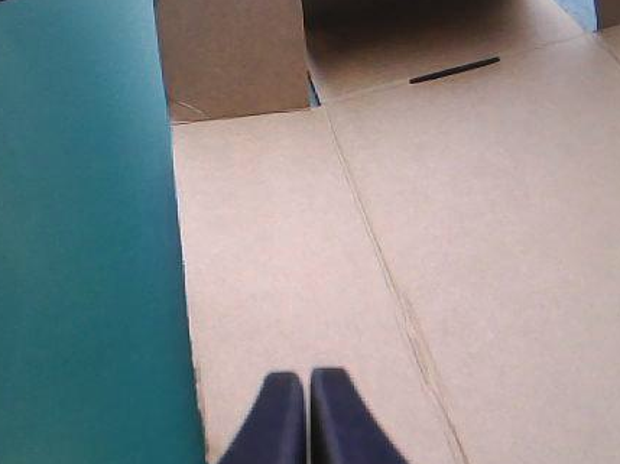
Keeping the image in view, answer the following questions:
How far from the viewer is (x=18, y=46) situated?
59.7cm

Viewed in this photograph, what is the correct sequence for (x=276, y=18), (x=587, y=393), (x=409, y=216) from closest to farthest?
(x=587, y=393), (x=409, y=216), (x=276, y=18)

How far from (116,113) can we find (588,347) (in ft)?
1.13

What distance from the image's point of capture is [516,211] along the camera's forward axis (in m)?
0.37

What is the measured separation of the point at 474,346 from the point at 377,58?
0.808 ft

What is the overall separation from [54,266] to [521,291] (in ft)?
0.81

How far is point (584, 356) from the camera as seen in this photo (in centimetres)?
30.1

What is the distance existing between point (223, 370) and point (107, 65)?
0.32m

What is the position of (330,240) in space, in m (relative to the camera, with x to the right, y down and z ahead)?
(0.011, 0.005, 0.374)

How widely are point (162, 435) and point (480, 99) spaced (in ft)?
0.90

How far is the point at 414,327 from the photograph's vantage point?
0.33 m

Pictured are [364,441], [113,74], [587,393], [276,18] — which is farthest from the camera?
[113,74]

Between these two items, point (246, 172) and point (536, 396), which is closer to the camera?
point (536, 396)

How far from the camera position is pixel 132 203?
16.72 inches

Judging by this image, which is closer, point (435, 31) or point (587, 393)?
point (587, 393)

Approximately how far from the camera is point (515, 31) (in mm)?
486

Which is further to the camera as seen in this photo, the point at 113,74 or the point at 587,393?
the point at 113,74

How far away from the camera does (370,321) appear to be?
33.2 cm

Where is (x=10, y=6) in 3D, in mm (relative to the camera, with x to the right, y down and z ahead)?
(-274, -207, 656)

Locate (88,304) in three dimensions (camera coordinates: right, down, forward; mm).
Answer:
(-115, 38, 370)

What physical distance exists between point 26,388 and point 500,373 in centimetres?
21.8

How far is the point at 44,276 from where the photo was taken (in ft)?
1.28

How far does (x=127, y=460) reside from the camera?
30.1cm
